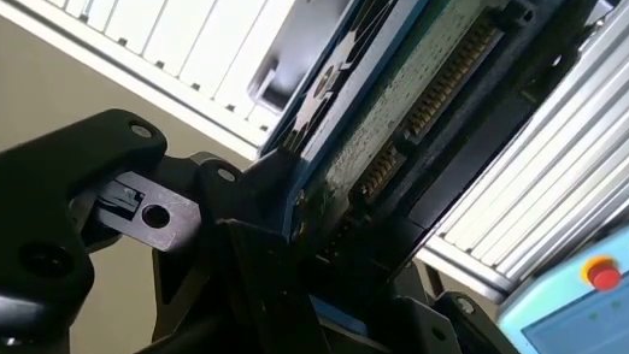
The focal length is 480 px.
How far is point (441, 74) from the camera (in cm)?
10.0
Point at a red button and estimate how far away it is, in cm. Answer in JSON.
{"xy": [605, 277], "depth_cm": 49.6}
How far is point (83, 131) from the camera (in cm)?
10.0
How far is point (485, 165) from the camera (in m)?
0.103
